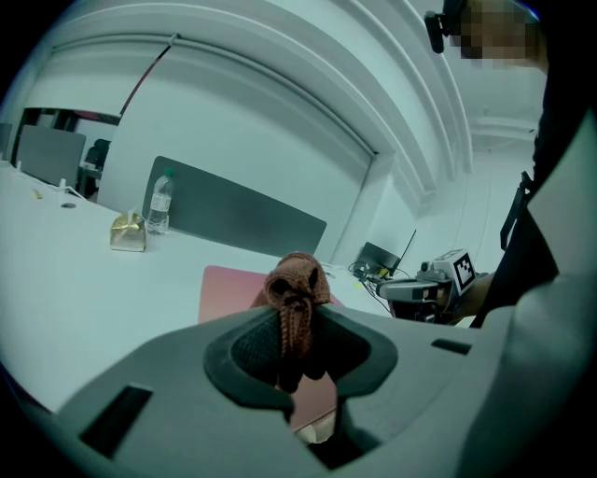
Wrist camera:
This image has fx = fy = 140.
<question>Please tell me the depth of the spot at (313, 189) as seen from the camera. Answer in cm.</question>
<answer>92.9 centimetres</answer>
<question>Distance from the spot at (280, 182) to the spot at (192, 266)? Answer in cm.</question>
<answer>66.5 centimetres</answer>
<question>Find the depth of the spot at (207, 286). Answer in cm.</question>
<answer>28.6 centimetres</answer>
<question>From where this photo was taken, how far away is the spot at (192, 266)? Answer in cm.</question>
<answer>32.2 centimetres</answer>
